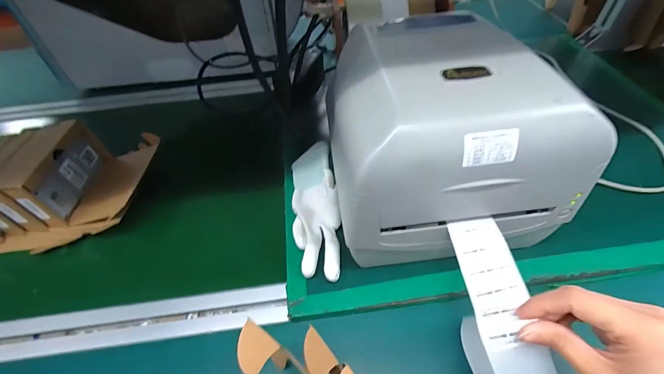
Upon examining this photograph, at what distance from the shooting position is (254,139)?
0.545m

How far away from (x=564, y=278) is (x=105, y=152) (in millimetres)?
601

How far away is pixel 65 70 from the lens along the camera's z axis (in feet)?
1.751

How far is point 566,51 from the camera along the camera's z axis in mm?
644

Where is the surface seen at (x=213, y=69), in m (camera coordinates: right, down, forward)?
(-0.185, -0.183, 0.492)

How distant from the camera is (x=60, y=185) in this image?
1.271 ft

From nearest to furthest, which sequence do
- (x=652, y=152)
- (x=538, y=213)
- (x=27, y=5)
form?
(x=538, y=213) < (x=652, y=152) < (x=27, y=5)

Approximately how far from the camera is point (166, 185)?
456mm

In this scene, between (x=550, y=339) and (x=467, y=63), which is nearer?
(x=550, y=339)

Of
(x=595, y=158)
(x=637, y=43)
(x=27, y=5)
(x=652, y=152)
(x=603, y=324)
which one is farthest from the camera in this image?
(x=637, y=43)

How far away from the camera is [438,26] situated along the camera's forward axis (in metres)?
0.306

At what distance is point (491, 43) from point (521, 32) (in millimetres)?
633

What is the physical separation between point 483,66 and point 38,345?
50.9cm

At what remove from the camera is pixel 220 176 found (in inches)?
20.85

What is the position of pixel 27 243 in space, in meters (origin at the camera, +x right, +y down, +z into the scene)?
(-0.392, 0.073, 0.405)

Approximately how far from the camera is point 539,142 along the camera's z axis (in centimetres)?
23.9

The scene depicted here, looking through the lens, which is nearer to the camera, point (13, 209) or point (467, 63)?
point (467, 63)

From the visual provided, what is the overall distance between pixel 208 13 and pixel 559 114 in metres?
0.726

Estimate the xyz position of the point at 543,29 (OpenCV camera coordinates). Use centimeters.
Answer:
(49.2, -36.6, 73.2)

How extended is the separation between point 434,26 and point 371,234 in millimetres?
211

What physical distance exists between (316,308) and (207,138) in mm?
314

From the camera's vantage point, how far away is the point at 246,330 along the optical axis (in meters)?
0.170
